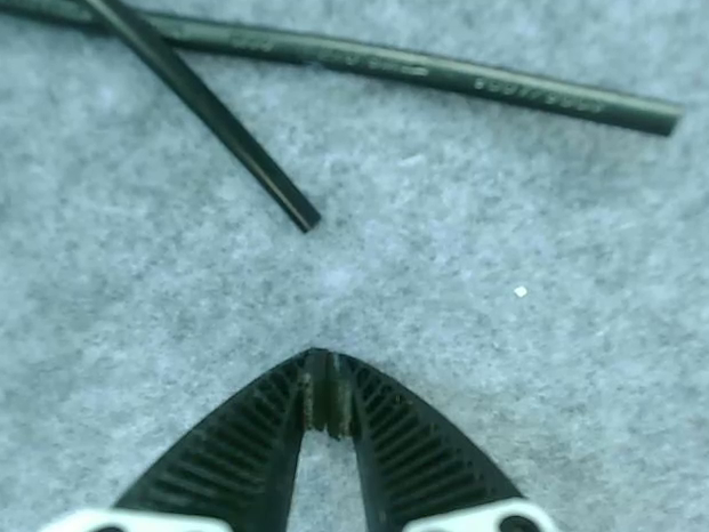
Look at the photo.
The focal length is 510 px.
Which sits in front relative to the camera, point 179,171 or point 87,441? Weighing point 179,171 against point 87,441 for camera distance, the nearer is point 179,171.
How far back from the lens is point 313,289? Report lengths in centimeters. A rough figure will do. Point 313,289 has a depth from the camera of 11 cm.
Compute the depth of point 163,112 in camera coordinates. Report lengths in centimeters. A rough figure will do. Point 163,112 appears at a camera distance of 9 cm.
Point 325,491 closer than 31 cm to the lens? yes
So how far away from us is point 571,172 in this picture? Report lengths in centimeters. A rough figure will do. Looking through the camera, point 571,172 is about 9 cm away.
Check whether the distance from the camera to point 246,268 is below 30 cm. yes
